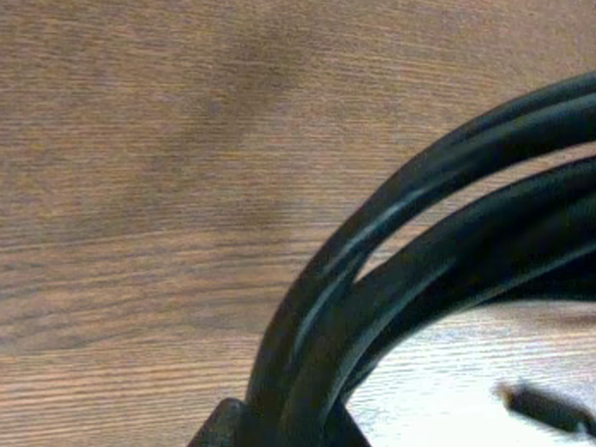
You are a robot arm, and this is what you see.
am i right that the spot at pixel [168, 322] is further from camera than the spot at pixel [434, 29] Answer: No
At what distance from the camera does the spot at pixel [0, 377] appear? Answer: 19.1 centimetres
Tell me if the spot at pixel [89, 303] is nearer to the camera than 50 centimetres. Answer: Yes
